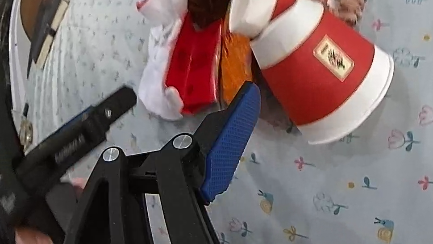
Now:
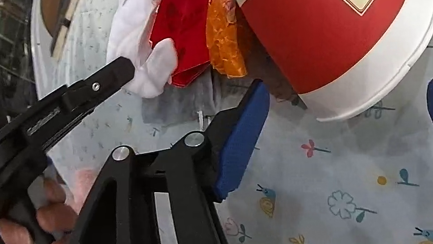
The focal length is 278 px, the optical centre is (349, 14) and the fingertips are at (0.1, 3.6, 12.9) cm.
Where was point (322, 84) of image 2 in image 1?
[313, 121]
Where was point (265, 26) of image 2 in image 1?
[280, 87]
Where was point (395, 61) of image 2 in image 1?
[361, 108]
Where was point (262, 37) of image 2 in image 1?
[277, 94]
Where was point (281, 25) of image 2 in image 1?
[290, 84]
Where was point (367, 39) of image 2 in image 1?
[344, 95]
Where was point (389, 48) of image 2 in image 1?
[357, 100]
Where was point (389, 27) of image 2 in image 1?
[358, 87]
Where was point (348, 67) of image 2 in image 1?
[331, 112]
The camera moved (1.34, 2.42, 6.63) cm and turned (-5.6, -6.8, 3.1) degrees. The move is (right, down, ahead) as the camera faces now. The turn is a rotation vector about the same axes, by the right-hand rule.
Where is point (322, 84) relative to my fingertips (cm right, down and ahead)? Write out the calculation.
In image 1: (313, 121)
Lens distortion: too large to triangulate
Depth ≈ 11.6 cm
Right of the camera = (x − centre x) × depth / focal length = (322 − 349) × 11.6 / 278 = -1.1 cm
Down from the camera = (y − centre y) × depth / focal length = (84 − 14) × 11.6 / 278 = 2.9 cm
From the fingertips = (right, down, depth) − fingertips = (-1.1, 2.9, 11.6) − (0.1, 3.6, 12.9) = (-1.2, -0.7, -1.3) cm
Between the fingers? yes
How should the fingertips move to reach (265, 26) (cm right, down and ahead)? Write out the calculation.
In image 1: (280, 87)
Lens distortion: small
Corrected for the turn = (280, 87) rotated by (5.6, 6.8, -3.1) degrees = (318, 60)
Shift in x = 318 − 265 = 53 px
Pixels from centre = 318 − 349 = -31 px
Depth = (focal length × move right − pixels from centre × move ahead) / shift = (278 × 1.34 − (-31) × 6.63) / 53 = (372.52 − (-205.53)) / 53 = 578.05 / 53 = 10.9 cm
Right of the camera = (x − centre x) × depth / focal length = (265 − 349) × 10.9 / 278 = -3.3 cm
Down from the camera = (y − centre y) × depth / focal length = (26 − 14) × 10.9 / 278 = 0.5 cm
From the fingertips = (right, down, depth) − fingertips = (-3.3, 0.5, 10.9) − (0.1, 3.6, 12.9) = (-3.4, -3.1, -2.0) cm
Between the fingers? no
